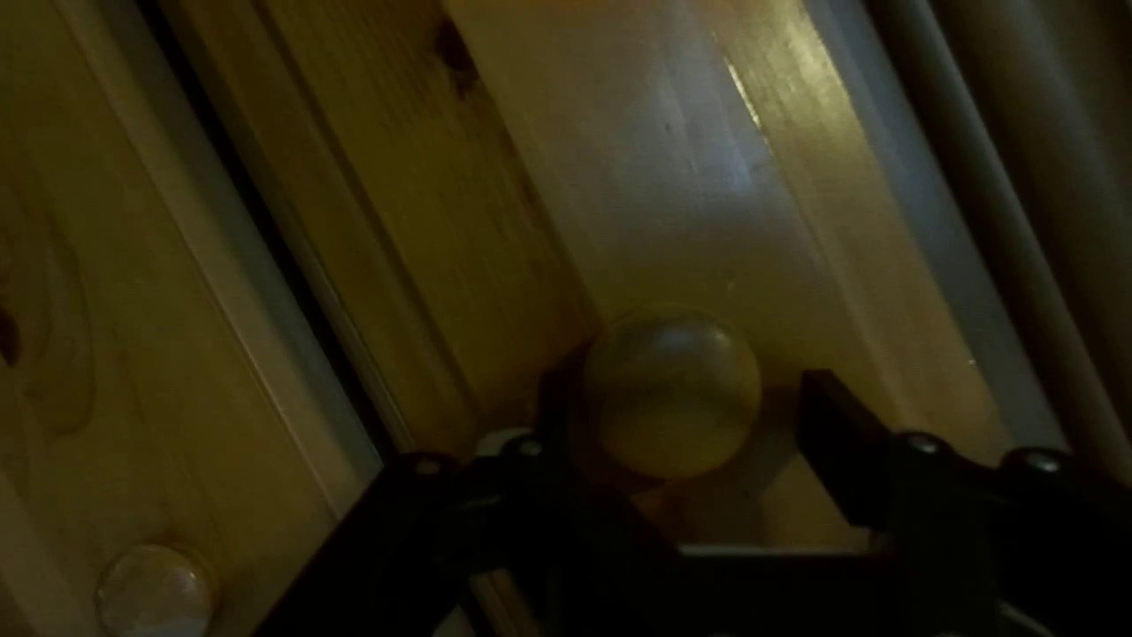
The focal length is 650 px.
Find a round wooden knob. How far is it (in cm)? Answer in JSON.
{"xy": [155, 598], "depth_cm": 23.6}
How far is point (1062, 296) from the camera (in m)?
0.203
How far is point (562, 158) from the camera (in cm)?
16.6
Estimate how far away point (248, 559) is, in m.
0.247
